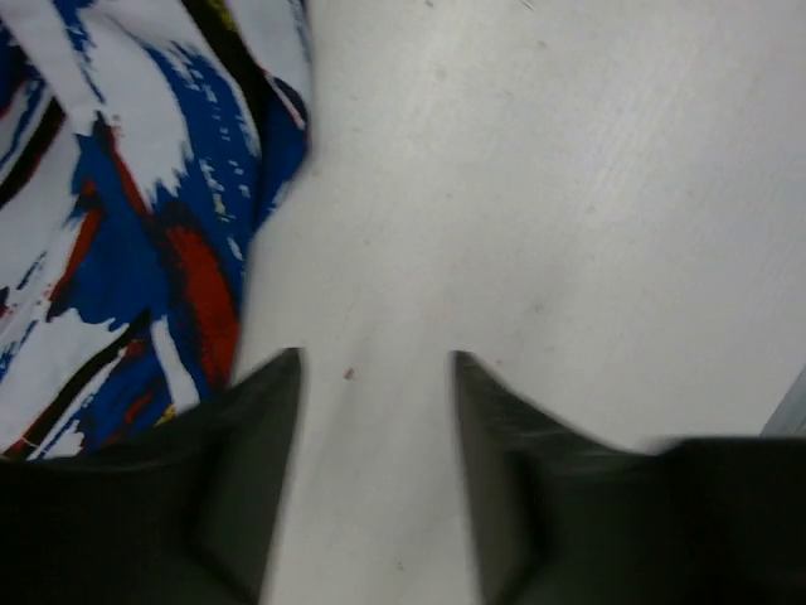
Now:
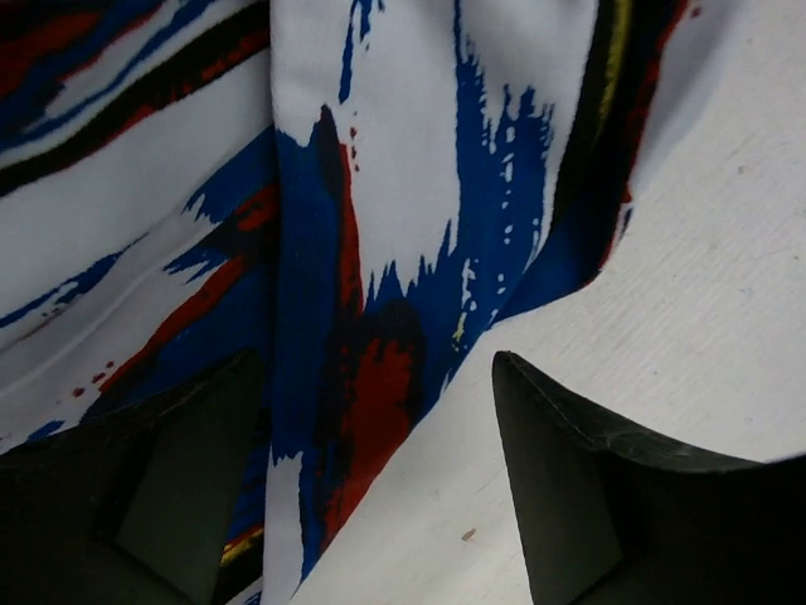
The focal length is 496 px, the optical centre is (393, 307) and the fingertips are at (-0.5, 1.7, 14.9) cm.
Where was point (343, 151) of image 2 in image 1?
[109, 129]
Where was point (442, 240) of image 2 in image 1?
[181, 154]
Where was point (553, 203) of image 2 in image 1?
[245, 100]
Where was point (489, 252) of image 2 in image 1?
[216, 150]
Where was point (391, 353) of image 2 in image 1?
[182, 235]
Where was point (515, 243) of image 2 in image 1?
[233, 138]
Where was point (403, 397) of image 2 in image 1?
[216, 264]
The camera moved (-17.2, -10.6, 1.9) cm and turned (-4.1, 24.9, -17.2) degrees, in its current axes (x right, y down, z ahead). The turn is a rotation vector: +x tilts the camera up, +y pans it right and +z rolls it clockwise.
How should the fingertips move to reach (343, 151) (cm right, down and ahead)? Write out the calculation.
In image 1: (109, 129)
Lens distortion: small
Corrected for the turn = (109, 129) rotated by (4.1, -24.9, 17.2) degrees = (-200, -166)
Shift in x = -200 - 343 = -543 px
Pixels from centre = -200 - 393 = -593 px
Depth = (focal length · move right - pixels from centre · move ahead) / shift = (496 · (-17.2) - (-593) · 1.9) / (-543) = (-8531.2 - (-1126.7)) / (-543) = -7404.5 / (-543) = 13.6 cm
Right of the camera = (x - centre x) · depth / focal length = (343 - 393) · 13.6 / 496 = -1.4 cm
Down from the camera = (y - centre y) · depth / focal length = (151 - 307) · 13.6 / 496 = -4.3 cm
From the fingertips = (right, down, depth) - fingertips = (-1.4, -4.3, 13.6) - (-0.5, 1.7, 14.9) = (-0.9, -6.0, -1.3) cm
Between the fingers? no
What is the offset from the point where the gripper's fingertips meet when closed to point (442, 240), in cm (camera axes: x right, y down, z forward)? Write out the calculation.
In image 1: (181, 154)
Lens distortion: small
Corrected for the turn = (181, 154) rotated by (4.1, -24.9, 17.2) degrees = (-74, -65)
Shift in x = -74 - 442 = -516 px
Pixels from centre = -74 - 393 = -467 px
Depth = (focal length · move right - pixels from centre · move ahead) / shift = (496 · (-17.2) - (-467) · 1.9) / (-516) = (-8531.2 - (-887.3)) / (-516) = -7643.9 / (-516) = 14.8 cm
Right of the camera = (x - centre x) · depth / focal length = (442 - 393) · 14.8 / 496 = 1.5 cm
Down from the camera = (y - centre y) · depth / focal length = (240 - 307) · 14.8 / 496 = -2.0 cm
From the fingertips = (right, down, depth) - fingertips = (1.5, -2.0, 14.8) - (-0.5, 1.7, 14.9) = (2.0, -3.7, -0.1) cm
Between the fingers? no
